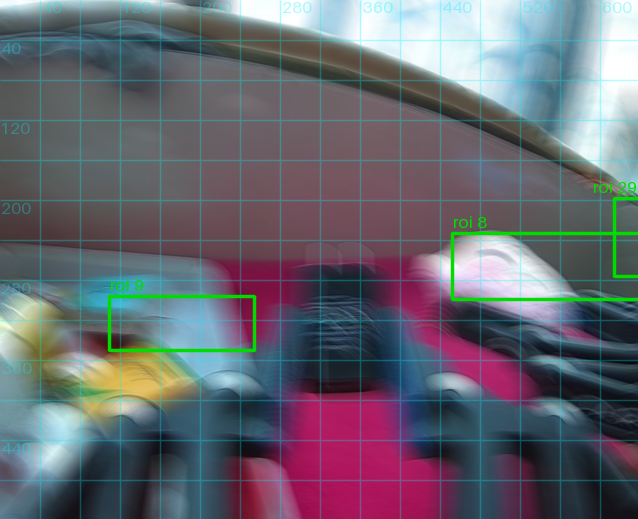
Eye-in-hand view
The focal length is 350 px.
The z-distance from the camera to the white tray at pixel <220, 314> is 12 in.
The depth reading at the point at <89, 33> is 10 in.
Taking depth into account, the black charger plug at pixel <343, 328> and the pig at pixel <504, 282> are 3 in apart.
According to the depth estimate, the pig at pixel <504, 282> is 6 in from the camera.
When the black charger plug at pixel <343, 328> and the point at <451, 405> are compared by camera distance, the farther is the black charger plug at pixel <343, 328>.
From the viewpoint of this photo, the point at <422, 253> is 24 in away.
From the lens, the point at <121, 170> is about 13 in away.
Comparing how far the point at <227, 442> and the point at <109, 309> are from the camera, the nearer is the point at <227, 442>.
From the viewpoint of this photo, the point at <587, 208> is 34 in away.
